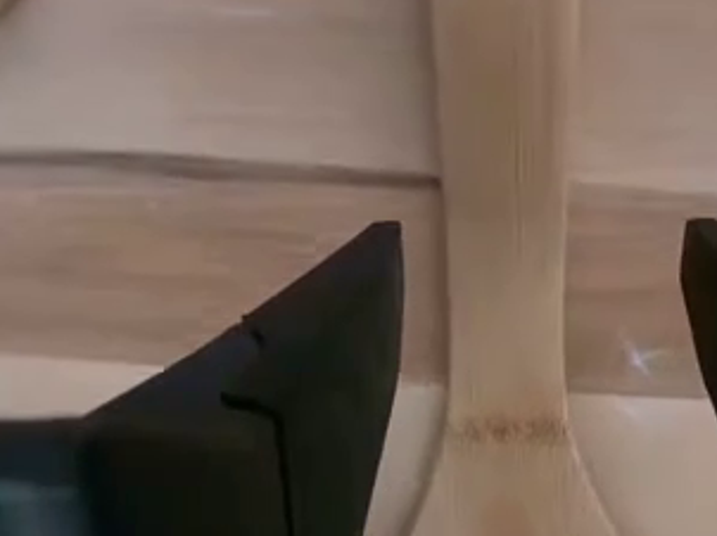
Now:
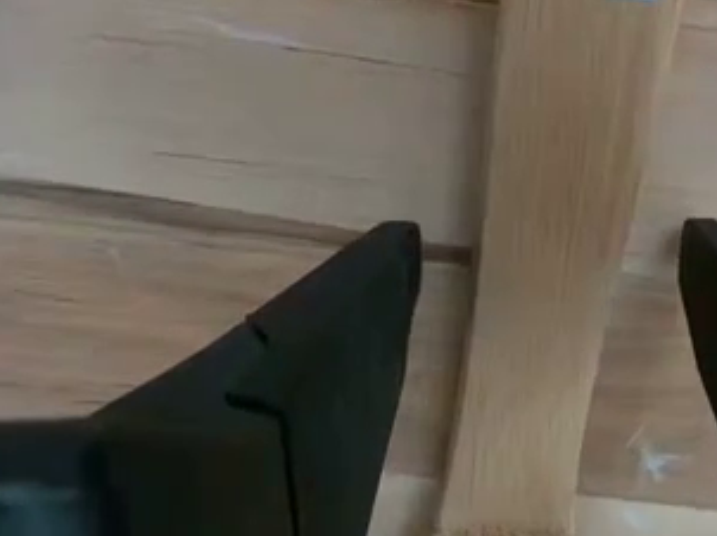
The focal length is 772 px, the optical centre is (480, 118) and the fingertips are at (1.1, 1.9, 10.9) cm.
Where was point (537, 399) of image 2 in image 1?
[516, 312]
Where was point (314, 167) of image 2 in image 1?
[304, 117]
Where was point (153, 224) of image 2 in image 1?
[182, 178]
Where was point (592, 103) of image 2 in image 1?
[516, 38]
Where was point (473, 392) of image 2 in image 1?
[459, 307]
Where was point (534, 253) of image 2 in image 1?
[490, 179]
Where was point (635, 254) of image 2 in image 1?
[588, 168]
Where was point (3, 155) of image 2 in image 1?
[58, 132]
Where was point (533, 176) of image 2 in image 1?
[477, 104]
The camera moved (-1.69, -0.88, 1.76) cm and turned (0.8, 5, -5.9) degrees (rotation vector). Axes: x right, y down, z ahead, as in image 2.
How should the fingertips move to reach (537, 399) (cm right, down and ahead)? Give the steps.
In image 1: (516, 312)
Lens distortion: small
Corrected for the turn = (516, 312) rotated by (-0.8, -5, 5.9) degrees = (428, 323)
Parallax in x = 428 - 537 = -109 px
Pixels from centre = 428 - 480 = -52 px
Depth = (focal length * move right - pixels from centre * move ahead) / parallax = (772 * (-1.69) - (-52) * 1.76) / (-109) = (-1304.68 - (-91.52)) / (-109) = -1213.16 / (-109) = 11.1 cm
Right of the camera = (x - centre x) * depth / focal length = (537 - 480) * 11.1 / 772 = 0.8 cm
Down from the camera = (y - centre y) * depth / focal length = (399 - 118) * 11.1 / 772 = 4.0 cm
From the fingertips = (right, down, depth) - fingertips = (0.8, 4.0, 11.1) - (1.1, 1.9, 10.9) = (-0.3, 2.1, 0.2) cm
Is that point where the fingertips would close? no
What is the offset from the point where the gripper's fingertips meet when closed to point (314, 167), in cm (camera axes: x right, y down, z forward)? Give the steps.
In image 1: (304, 117)
Lens distortion: small
Corrected for the turn = (304, 117) rotated by (-0.8, -5, 5.9) degrees = (232, 106)
Parallax in x = 232 - 314 = -82 px
Pixels from centre = 232 - 480 = -248 px
Depth = (focal length * move right - pixels from centre * move ahead) / parallax = (772 * (-1.69) - (-248) * 1.76) / (-82) = (-1304.68 - (-436.48)) / (-82) = -868.2 / (-82) = 10.6 cm
Right of the camera = (x - centre x) * depth / focal length = (314 - 480) * 10.6 / 772 = -2.3 cm
Down from the camera = (y - centre y) * depth / focal length = (167 - 118) * 10.6 / 772 = 0.7 cm
From the fingertips = (right, down, depth) - fingertips = (-2.3, 0.7, 10.6) - (1.1, 1.9, 10.9) = (-3.4, -1.2, -0.3) cm
Is that point where the fingertips would close? maybe
